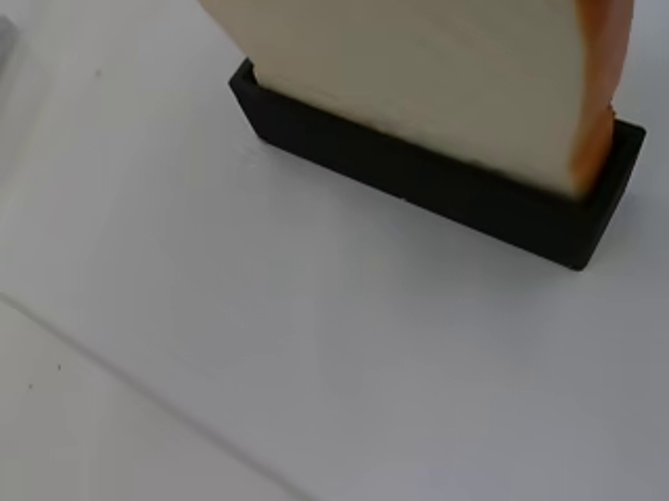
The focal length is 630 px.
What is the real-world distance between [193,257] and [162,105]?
121mm

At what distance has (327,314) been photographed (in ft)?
0.973

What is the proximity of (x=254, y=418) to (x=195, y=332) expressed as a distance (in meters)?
0.054

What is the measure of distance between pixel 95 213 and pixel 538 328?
0.250 m

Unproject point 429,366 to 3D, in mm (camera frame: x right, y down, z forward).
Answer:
(40, 50, 273)

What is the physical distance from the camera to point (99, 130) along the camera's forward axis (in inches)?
15.73

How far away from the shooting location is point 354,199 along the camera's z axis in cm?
32.1

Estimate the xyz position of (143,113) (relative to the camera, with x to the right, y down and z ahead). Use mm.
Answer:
(-121, -86, 398)

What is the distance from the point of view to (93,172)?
384mm

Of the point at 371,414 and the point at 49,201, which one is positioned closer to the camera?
the point at 371,414

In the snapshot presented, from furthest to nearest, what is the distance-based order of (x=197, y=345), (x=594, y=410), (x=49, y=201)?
(x=49, y=201) > (x=197, y=345) > (x=594, y=410)

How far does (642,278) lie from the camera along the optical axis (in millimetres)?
269

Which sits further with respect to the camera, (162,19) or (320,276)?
(162,19)

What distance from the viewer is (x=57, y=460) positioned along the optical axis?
0.308 meters

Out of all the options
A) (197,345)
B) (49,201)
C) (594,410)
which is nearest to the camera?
(594,410)

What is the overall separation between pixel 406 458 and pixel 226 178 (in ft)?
0.581

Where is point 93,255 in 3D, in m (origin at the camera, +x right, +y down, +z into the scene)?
(-0.134, 0.003, 0.351)

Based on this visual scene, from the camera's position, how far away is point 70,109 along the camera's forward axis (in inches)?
16.26

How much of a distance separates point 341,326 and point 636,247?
0.436ft

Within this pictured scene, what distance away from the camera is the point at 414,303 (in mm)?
287

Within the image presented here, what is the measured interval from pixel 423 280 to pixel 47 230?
22.3 cm

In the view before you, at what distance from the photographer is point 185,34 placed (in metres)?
0.422

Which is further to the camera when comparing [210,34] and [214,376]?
[210,34]
